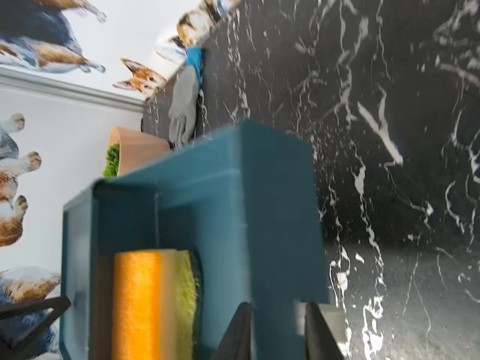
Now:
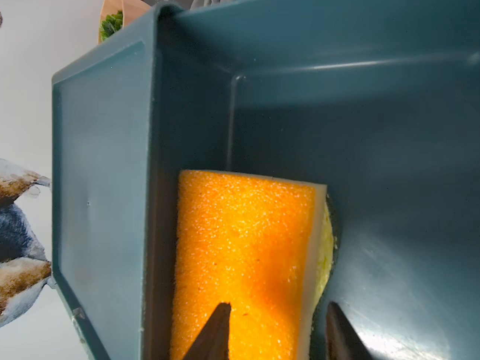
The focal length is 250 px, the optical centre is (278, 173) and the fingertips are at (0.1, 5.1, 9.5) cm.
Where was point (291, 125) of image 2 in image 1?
[185, 213]
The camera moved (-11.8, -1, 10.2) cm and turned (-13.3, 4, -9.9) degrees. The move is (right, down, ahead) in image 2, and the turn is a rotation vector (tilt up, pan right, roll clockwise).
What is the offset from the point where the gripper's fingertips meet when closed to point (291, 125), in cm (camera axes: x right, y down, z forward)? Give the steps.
In image 1: (185, 213)
Lens distortion: small
Corrected for the turn = (185, 213) rotated by (13.3, -4, 9.9) degrees = (164, 137)
Parallax in x = 164 - 291 = -127 px
Pixels from centre = 164 - 278 = -114 px
Depth = (focal length * move right - pixels from centre * move ahead) / parallax = (250 * (-11.8) - (-114) * 10.2) / (-127) = (-2950 - (-1162.8)) / (-127) = -1787.2 / (-127) = 14.1 cm
Right of the camera ≈ 0.7 cm
Down from the camera ≈ -2.5 cm
Offset = (right, down, depth) - fingertips = (0.7, -2.5, 14.1) - (0.1, 5.1, 9.5) = (0.6, -7.6, 4.6) cm
Between the fingers? no
